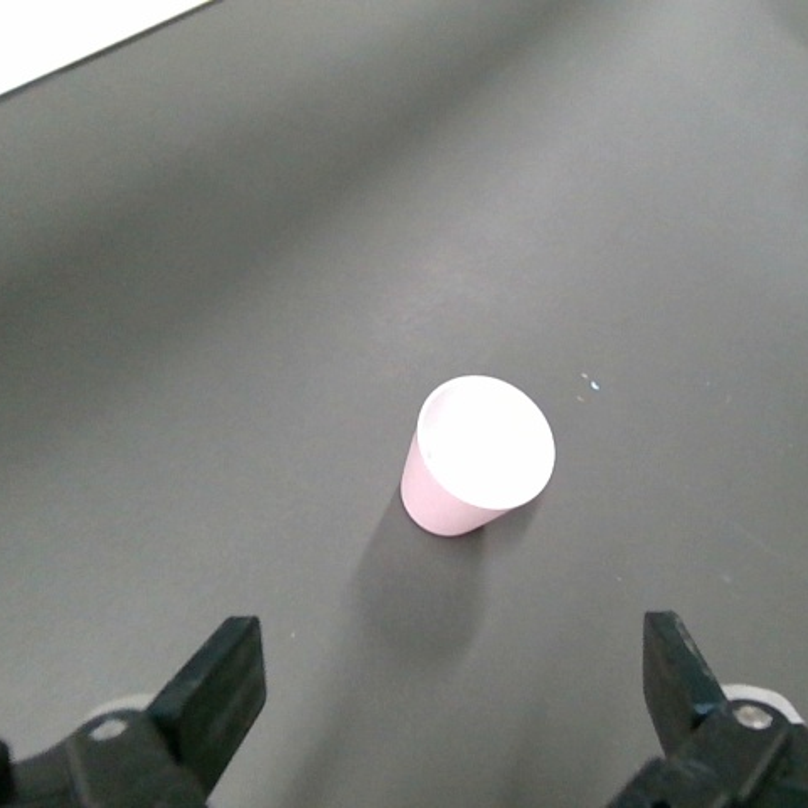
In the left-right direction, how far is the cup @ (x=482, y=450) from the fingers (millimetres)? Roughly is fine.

Right by 2 millimeters.

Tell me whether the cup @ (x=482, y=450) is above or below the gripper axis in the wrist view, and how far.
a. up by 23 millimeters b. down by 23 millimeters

a. up by 23 millimeters

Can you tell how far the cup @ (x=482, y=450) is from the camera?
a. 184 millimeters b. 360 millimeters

b. 360 millimeters

